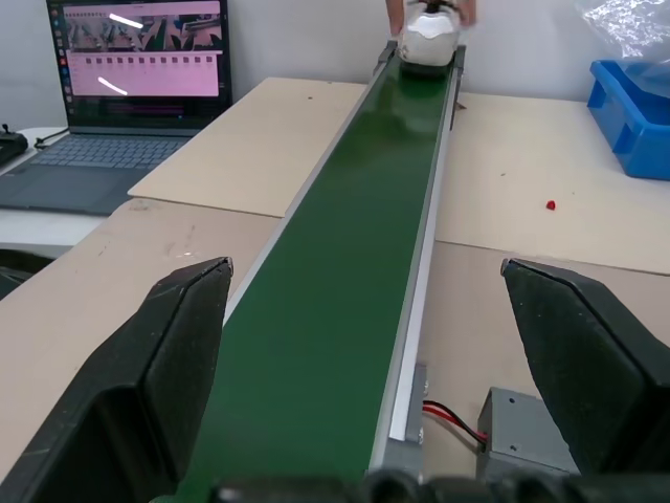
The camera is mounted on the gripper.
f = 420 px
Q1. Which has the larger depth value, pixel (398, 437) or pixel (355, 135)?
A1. pixel (355, 135)

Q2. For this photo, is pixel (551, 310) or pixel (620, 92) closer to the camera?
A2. pixel (551, 310)

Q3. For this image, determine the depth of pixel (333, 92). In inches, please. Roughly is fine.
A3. 25 in

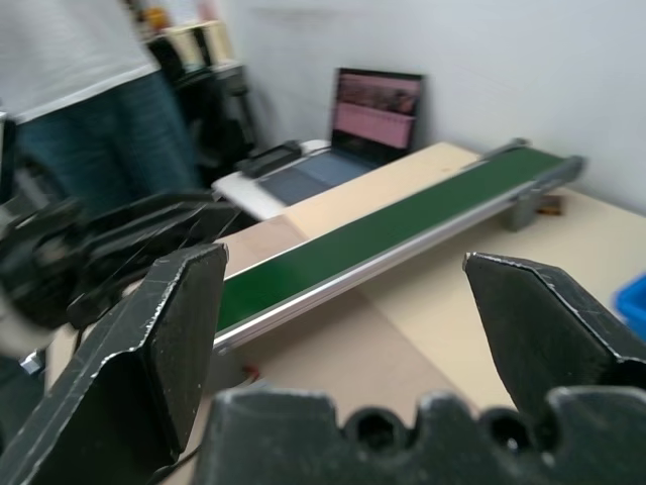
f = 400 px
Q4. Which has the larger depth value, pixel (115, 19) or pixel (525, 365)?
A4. pixel (115, 19)

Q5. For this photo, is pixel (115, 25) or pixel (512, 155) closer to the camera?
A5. pixel (512, 155)

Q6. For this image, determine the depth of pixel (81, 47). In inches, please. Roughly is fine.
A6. 36 in

